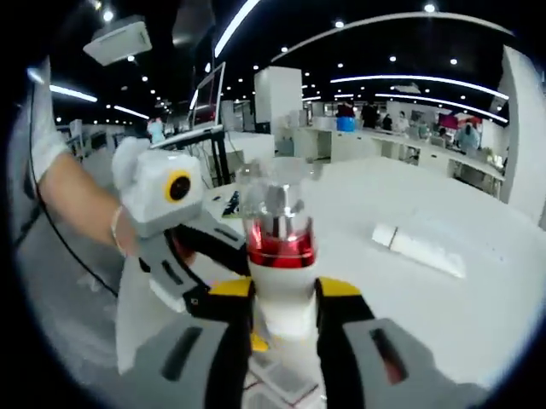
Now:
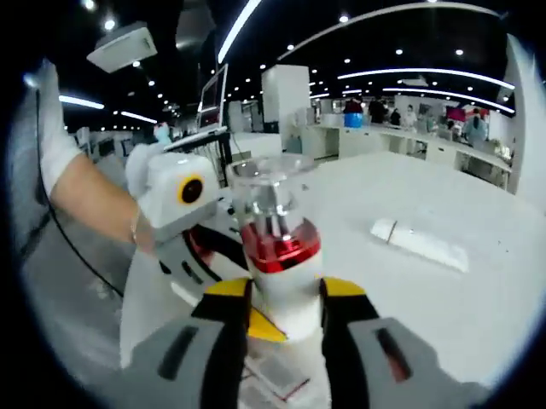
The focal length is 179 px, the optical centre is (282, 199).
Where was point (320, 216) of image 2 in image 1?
[317, 218]
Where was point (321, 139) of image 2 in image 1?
[313, 141]
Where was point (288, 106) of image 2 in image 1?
[280, 107]
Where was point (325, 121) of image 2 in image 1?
[317, 123]
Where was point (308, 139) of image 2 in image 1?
[300, 140]
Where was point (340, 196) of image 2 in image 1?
[337, 200]
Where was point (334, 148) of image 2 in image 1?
[326, 151]
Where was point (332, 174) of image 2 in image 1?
[326, 177]
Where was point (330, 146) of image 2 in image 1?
[322, 148]
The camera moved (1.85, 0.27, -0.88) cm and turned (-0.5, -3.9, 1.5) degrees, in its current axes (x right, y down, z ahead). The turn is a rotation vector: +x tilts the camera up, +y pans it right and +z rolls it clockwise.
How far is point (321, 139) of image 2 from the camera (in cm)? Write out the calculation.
In image 1: (313, 141)
Lens distortion: small
Corrected for the turn = (313, 141) rotated by (0.5, 3.9, -1.5) degrees = (324, 137)
Disparity in x = 324 - 321 = 3 px, too small to triangulate
Depth by eye ≈ 347.9 cm
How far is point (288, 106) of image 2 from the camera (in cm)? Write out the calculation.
In image 1: (280, 107)
Lens distortion: too large to triangulate
Depth by eye ≈ 408.2 cm
